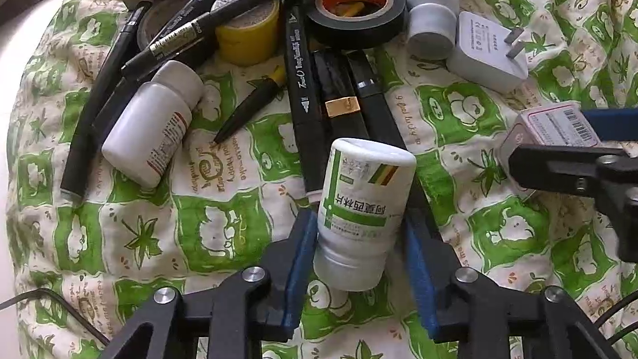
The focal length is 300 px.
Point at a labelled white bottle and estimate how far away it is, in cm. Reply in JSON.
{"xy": [368, 176], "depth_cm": 10.0}
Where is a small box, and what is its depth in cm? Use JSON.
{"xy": [558, 125], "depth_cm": 12.7}
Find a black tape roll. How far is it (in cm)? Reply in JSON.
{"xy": [366, 31], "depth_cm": 15.6}
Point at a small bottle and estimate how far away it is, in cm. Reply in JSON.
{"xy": [149, 129], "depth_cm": 11.5}
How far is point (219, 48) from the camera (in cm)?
16.2
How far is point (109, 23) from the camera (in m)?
0.157
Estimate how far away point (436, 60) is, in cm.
17.6
